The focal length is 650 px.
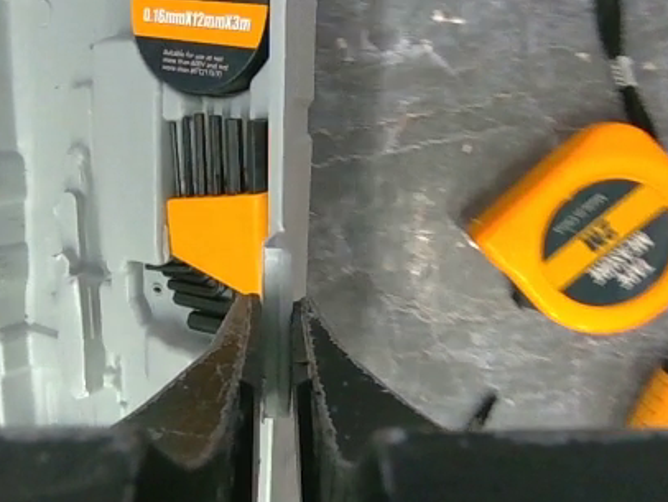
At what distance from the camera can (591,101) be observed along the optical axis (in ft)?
0.70

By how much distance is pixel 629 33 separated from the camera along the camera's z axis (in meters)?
0.21

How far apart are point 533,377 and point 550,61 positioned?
0.11 m

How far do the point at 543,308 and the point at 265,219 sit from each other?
0.334 feet

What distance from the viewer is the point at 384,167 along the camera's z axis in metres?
0.22

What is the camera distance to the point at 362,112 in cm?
21.3

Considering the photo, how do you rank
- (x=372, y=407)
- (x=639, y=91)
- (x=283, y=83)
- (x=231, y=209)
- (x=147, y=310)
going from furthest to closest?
(x=639, y=91), (x=147, y=310), (x=231, y=209), (x=283, y=83), (x=372, y=407)

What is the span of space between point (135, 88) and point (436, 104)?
3.81 inches

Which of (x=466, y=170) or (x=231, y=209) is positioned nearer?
(x=231, y=209)

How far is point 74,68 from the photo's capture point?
0.620 feet

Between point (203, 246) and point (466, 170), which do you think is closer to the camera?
point (203, 246)

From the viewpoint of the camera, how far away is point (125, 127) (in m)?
0.17

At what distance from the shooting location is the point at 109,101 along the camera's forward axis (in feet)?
0.58

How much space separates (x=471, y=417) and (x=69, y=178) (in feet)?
0.54

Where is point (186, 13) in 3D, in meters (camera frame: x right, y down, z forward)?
(-0.036, -0.058, 0.154)

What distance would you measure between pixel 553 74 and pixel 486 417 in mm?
122

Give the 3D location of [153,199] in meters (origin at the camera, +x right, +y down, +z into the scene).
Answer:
(-0.050, -0.014, 0.174)

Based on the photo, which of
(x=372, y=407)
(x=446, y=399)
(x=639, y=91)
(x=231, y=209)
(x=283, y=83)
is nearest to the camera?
(x=372, y=407)

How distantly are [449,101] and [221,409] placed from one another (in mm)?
155

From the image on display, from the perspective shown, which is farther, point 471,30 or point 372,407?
point 471,30

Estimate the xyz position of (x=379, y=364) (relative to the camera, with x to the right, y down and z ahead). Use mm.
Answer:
(16, 41, 236)

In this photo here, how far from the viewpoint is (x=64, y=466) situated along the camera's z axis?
33 millimetres

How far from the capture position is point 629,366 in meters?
0.23
